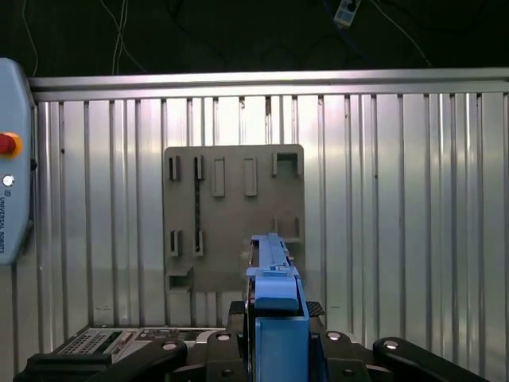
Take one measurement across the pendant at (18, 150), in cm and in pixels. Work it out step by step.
Real size ≈ 27.2 cm
Edge pixels: (18, 65), (18, 255)
Size in pixels = 255 - 65 = 190 px
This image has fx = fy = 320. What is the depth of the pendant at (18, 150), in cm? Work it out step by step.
Depth = focal length * real size / size in pixels = 320 * 27.2 / 190 = 45.8 cm
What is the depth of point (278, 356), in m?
0.124
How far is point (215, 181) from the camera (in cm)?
46.5
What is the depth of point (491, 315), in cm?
47.3
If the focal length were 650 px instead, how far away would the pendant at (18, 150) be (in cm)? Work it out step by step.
Depth = focal length * real size / size in pixels = 650 * 27.2 / 190 = 93.1 cm
